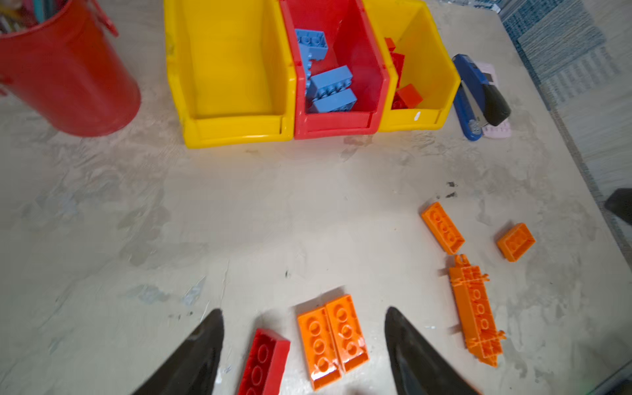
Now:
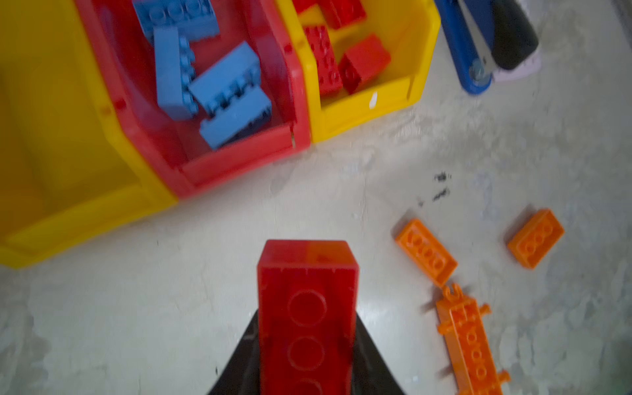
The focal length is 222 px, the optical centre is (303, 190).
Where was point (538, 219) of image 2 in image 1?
[516, 228]
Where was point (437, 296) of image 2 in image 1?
[449, 264]
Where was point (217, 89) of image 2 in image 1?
[326, 84]
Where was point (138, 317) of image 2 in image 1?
[238, 216]
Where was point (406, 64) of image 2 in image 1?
[434, 104]
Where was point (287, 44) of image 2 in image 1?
[383, 65]
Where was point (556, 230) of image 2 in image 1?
[529, 240]
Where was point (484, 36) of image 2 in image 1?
[478, 104]
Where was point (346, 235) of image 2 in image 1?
[388, 203]
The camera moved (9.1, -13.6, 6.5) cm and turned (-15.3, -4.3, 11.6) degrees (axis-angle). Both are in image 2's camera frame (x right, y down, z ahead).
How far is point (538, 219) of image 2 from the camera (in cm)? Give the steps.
Match in image 1: (516, 228)
Lens distortion: small
With the camera's turn undone = (516, 228) rotated by (15.3, 4.3, -11.6) degrees = (552, 120)
Disparity in y = 120 − 219 = -99 px
Pixels from centre = 120 − 190 = -70 px
Depth = (focal length × move down − pixels from centre × move ahead) / disparity = (222 × (-13.6) − (-70) × 6.5) / (-99) = (-3019.2 − (-455)) / (-99) = -2564.2 / (-99) = 25.9 cm
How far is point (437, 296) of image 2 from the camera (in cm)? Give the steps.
Match in image 1: (449, 264)
Lens distortion: small
With the camera's turn undone = (449, 264) rotated by (15.3, 4.3, -11.6) degrees = (475, 172)
Disparity in y = 172 − 296 = -124 px
Pixels from centre = 172 − 190 = -18 px
Depth = (focal length × move down − pixels from centre × move ahead) / disparity = (222 × (-13.6) − (-18) × 6.5) / (-124) = (-3019.2 − (-117)) / (-124) = -2902.2 / (-124) = 23.4 cm
